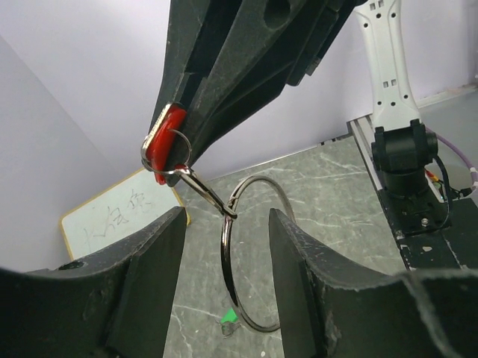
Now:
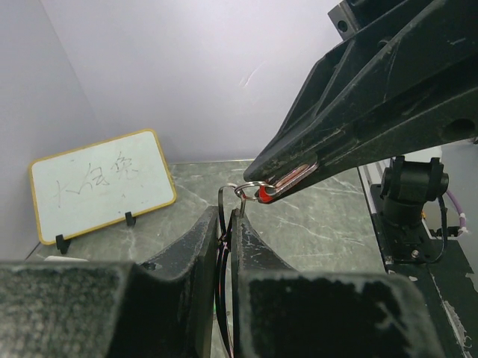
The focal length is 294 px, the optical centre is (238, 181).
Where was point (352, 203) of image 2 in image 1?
[357, 184]
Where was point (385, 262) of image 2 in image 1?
[397, 238]
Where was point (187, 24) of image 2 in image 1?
[160, 58]
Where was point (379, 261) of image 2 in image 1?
[390, 238]
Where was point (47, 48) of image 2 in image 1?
[51, 115]
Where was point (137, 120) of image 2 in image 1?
hidden
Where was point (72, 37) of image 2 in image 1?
[69, 100]
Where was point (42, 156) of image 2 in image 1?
[69, 210]
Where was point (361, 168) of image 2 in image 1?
[361, 146]
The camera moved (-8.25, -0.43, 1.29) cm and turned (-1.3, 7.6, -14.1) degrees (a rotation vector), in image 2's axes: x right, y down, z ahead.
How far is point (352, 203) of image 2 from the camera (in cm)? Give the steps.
In image 1: (357, 184)
Lens distortion: small
With the camera's turn undone = (357, 184) rotated by (1.3, -7.6, 14.1) degrees = (311, 200)
Disparity in x = 311 - 352 = -41 px
Pixels from centre = 311 - 238 = 73 px
Depth = (focal length * move right - pixels from centre * move ahead) / disparity = (294 * (-8.25) - 73 * 1.29) / (-41) = (-2425.5 - 94.17) / (-41) = -2519.67 / (-41) = 61.5 cm
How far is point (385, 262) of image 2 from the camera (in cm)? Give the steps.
In image 1: (397, 238)
Lens distortion: small
With the camera's turn undone = (397, 238) rotated by (1.3, -7.6, 14.1) degrees = (333, 258)
Disparity in x = 333 - 385 = -52 px
Pixels from centre = 333 - 238 = 95 px
Depth = (focal length * move right - pixels from centre * move ahead) / disparity = (294 * (-8.25) - 95 * 1.29) / (-52) = (-2425.5 - 122.55) / (-52) = -2548.05 / (-52) = 49.0 cm
